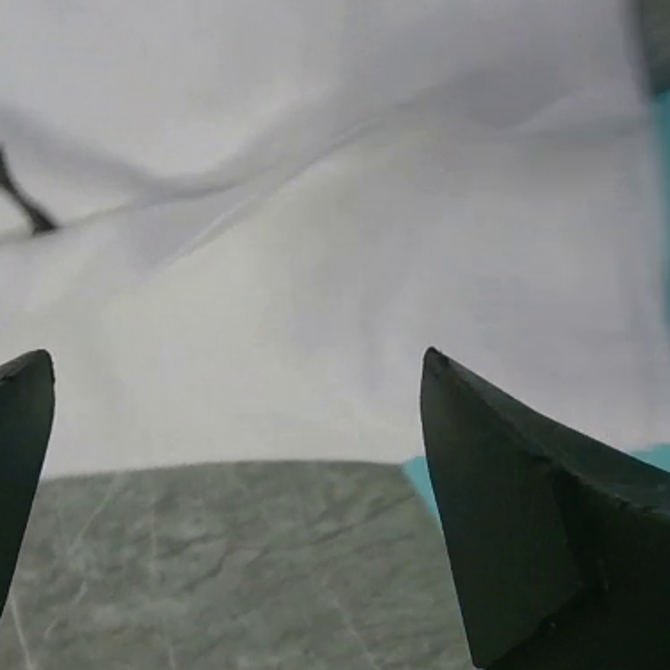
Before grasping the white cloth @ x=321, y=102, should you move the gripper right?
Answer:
Yes
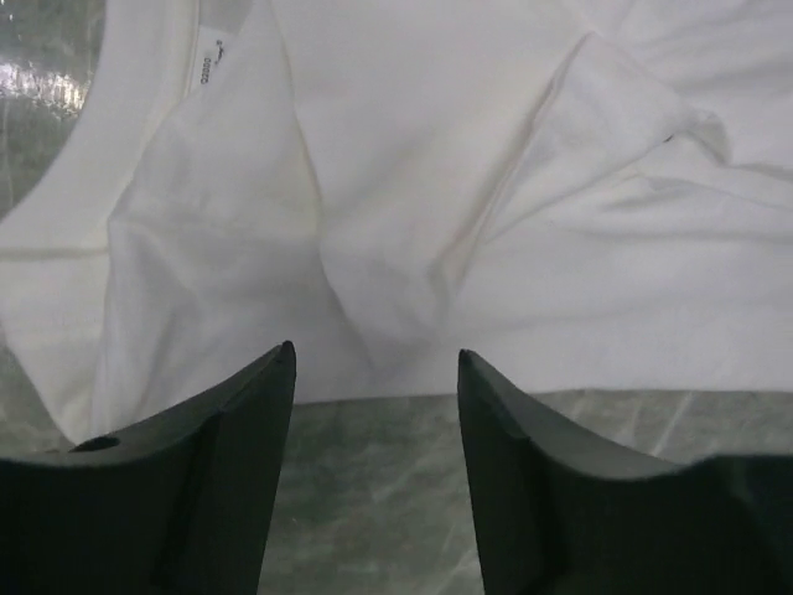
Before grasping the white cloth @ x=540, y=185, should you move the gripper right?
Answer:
Yes
